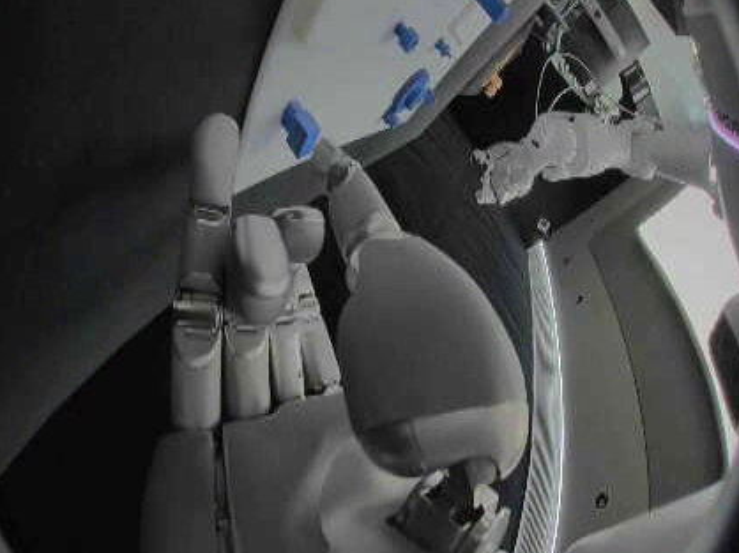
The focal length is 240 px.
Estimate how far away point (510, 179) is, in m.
0.371
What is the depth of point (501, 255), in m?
1.886
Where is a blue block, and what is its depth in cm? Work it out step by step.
Pixel: (301, 129)
Endpoints: (286, 139), (312, 118)
Span in the image = √((312 − 286)² + (139 − 118)²) = 33 px
Physical span ≈ 2.1 cm
Distance from the camera = focal length × physical span ÷ span in the image = 240 × 2.1 ÷ 33 = 15.3 cm
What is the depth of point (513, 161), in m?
0.374
